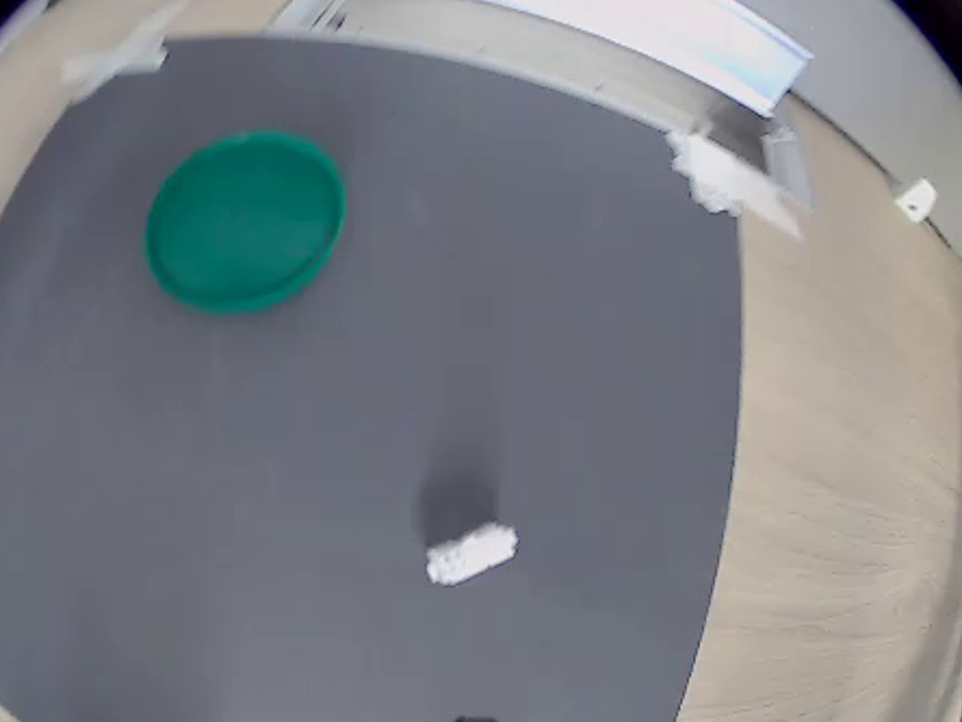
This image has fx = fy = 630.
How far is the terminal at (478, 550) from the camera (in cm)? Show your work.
Real span ~ 3.5 cm
Opposite edges: (427, 573), (516, 534)
Span in the image = sqrt((516 - 427)**2 + (573 - 534)**2) = 97 px
Depth = focal length * real span / span in the image = 630 * 3.5 / 97 = 22.7 cm
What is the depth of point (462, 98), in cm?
25.7
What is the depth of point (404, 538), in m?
0.212
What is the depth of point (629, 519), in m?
0.232
